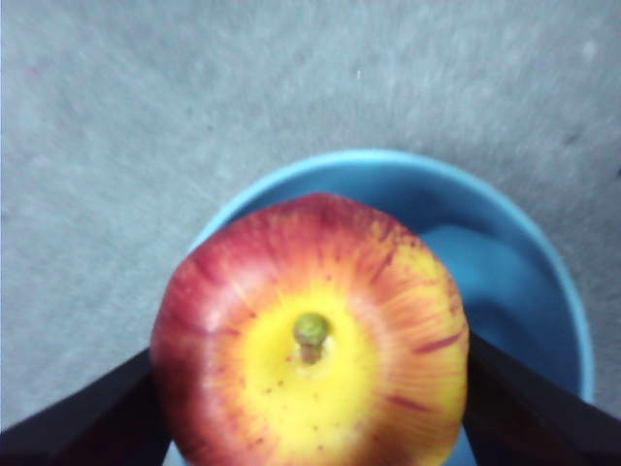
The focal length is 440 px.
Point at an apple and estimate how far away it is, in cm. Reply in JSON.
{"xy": [309, 339], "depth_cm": 8.3}
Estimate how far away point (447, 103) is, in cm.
19.1
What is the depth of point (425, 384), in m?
0.083
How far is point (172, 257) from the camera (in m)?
0.187
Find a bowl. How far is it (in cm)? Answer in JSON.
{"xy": [522, 305], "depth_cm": 14.0}
